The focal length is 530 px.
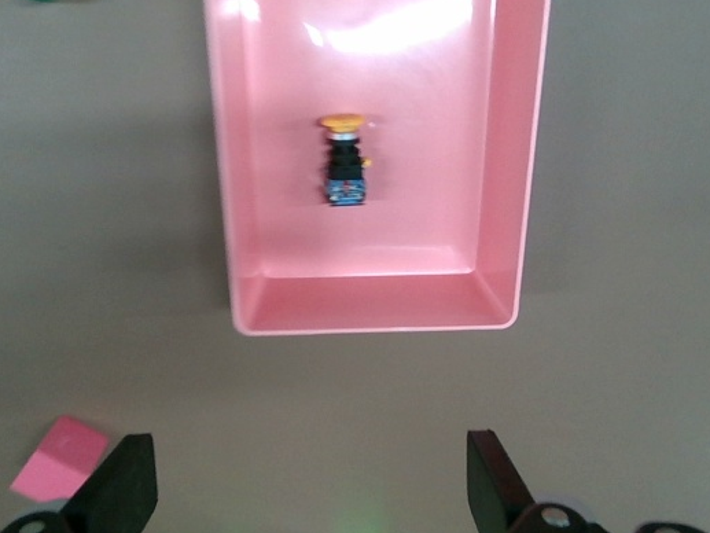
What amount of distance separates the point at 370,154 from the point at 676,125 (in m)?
0.291

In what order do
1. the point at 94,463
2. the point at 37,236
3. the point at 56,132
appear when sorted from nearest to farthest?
the point at 56,132 < the point at 37,236 < the point at 94,463

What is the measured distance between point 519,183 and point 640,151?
0.169 m

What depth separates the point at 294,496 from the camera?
0.648 meters

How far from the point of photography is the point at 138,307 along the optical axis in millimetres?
547

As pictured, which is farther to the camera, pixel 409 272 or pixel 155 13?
pixel 409 272

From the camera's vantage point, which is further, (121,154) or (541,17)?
(121,154)

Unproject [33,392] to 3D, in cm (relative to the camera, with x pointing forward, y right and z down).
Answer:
(58.0, -35.4, 13.8)

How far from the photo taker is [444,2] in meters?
0.449

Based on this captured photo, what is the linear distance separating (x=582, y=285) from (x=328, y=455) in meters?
0.343

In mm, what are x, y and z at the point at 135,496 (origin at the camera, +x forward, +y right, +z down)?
(137, -57, 59)

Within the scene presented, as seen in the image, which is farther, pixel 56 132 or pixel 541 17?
pixel 56 132

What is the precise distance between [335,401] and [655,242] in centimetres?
37.7

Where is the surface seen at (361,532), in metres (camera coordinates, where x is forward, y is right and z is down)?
(0.673, 0.008, 0.332)

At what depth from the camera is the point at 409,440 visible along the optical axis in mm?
623

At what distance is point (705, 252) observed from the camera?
548mm

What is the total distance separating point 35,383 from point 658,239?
0.678 meters

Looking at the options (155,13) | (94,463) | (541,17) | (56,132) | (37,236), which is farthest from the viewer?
(94,463)

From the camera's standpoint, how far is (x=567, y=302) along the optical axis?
1.852 ft

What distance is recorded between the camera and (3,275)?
0.529 meters

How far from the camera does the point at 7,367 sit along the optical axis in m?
0.568

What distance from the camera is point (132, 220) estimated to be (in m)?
0.513

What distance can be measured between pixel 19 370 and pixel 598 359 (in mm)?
631
